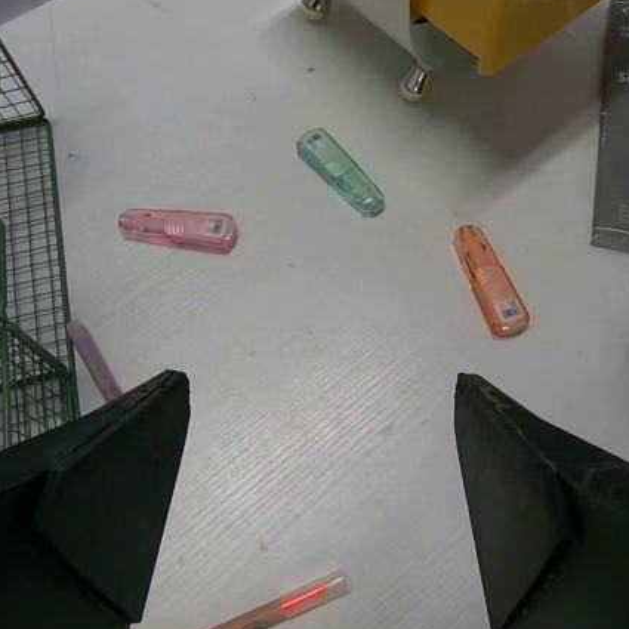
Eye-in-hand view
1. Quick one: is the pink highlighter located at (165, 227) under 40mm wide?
yes
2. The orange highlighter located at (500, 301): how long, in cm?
approx. 8.6cm
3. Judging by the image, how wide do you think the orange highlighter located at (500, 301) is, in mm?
approx. 25mm
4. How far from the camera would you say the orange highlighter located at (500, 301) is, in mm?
approx. 390mm
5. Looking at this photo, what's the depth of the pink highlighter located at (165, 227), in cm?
approx. 41.5cm
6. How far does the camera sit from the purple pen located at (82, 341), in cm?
approx. 38.6cm
